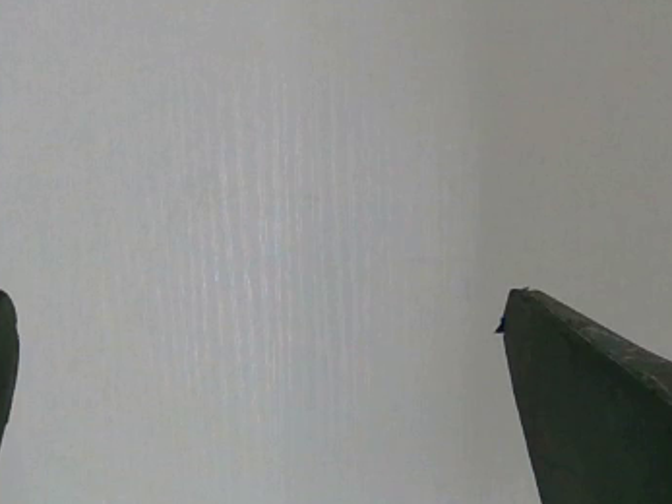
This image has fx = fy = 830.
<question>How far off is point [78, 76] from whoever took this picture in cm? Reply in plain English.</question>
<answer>Point [78, 76] sits 21 cm from the camera.</answer>
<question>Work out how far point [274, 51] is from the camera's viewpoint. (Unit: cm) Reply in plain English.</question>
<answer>Point [274, 51] sits 23 cm from the camera.</answer>
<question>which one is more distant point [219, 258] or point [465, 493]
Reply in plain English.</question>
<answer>Between point [219, 258] and point [465, 493], the more distant from the lens is point [465, 493].</answer>
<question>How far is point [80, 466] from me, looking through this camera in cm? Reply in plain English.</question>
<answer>The z-distance from the camera to point [80, 466] is 23 cm.</answer>
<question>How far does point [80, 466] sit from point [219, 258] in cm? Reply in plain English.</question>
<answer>Measured in 3D, the distance from point [219, 258] to point [80, 466] is 7 cm.</answer>
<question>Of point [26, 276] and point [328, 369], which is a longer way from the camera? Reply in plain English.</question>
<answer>Between point [26, 276] and point [328, 369], the greater distance from the camera belongs to point [328, 369].</answer>
